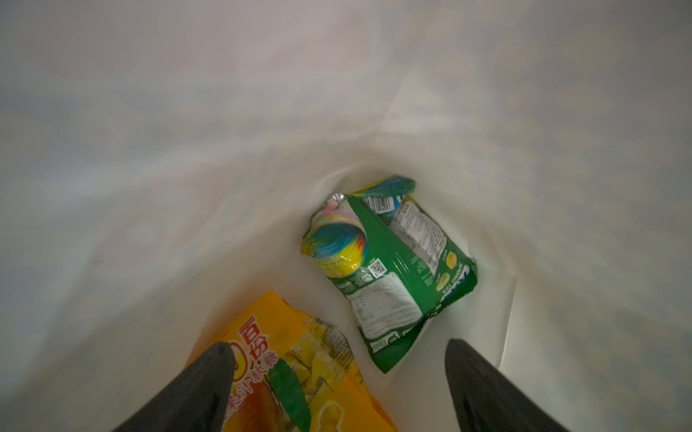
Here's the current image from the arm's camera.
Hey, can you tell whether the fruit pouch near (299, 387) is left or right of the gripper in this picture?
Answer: left
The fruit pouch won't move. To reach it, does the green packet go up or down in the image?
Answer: down
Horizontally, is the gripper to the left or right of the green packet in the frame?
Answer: left
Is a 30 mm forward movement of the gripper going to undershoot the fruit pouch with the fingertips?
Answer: yes
